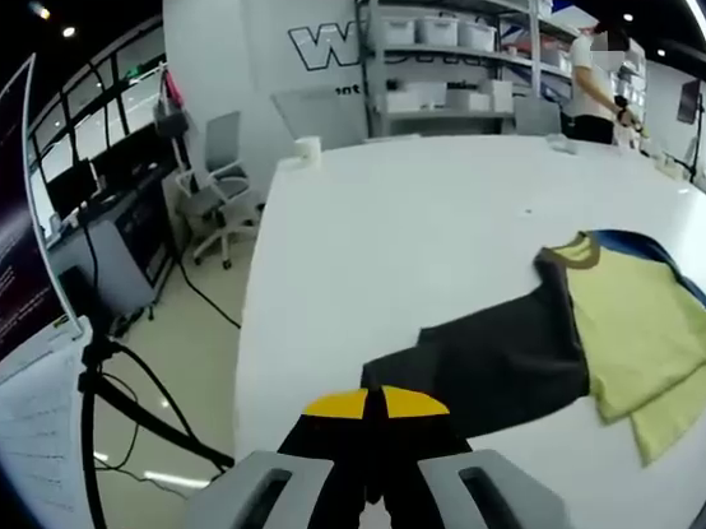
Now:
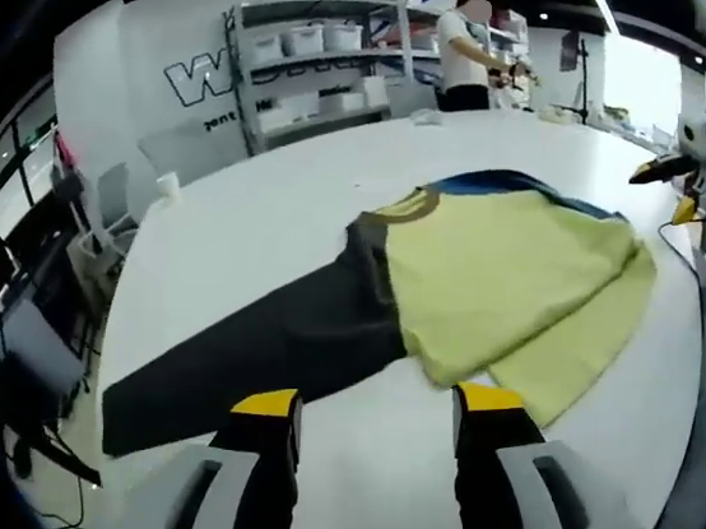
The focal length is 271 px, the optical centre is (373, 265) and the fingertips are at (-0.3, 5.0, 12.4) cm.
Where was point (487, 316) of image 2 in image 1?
[636, 374]
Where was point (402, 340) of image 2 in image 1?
[588, 383]
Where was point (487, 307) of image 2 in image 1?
[636, 367]
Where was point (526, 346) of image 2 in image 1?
[651, 403]
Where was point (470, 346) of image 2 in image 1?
[627, 396]
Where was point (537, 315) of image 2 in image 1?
[661, 381]
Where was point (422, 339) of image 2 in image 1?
[605, 386]
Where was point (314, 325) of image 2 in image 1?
[520, 355]
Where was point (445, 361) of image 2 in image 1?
[615, 405]
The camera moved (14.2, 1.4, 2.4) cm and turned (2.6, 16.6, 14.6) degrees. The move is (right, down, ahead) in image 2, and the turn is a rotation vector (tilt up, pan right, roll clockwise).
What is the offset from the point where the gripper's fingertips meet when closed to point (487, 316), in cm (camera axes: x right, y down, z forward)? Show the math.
Same point in image 1: (636, 374)
Lens distortion: too large to triangulate
Depth by eye: about 20.5 cm
Right of the camera: about 9.3 cm
Down from the camera: about 4.2 cm
Offset = (right, down, depth) - fingertips = (9.3, 4.2, 20.5) - (-0.3, 5.0, 12.4) = (9.6, -0.8, 8.1) cm
Between the fingers? no
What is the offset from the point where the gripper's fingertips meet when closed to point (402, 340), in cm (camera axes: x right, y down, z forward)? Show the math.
Same point in image 1: (588, 383)
Lens distortion: too large to triangulate
Depth by eye: about 19.9 cm
Right of the camera: about 2.2 cm
Down from the camera: about 5.7 cm
Offset = (right, down, depth) - fingertips = (2.2, 5.7, 19.9) - (-0.3, 5.0, 12.4) = (2.5, 0.7, 7.5) cm
Between the fingers? no
